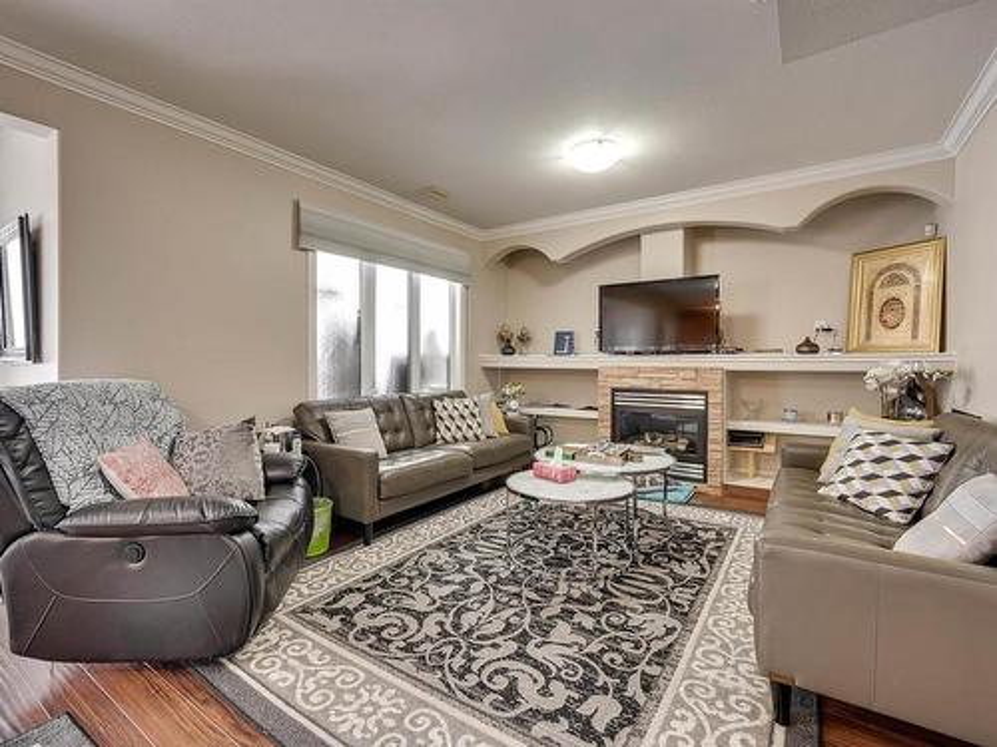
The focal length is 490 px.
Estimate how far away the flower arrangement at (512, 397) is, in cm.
532.8
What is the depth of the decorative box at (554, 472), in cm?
288.9
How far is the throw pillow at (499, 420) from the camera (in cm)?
474.0
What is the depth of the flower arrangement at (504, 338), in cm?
600.8
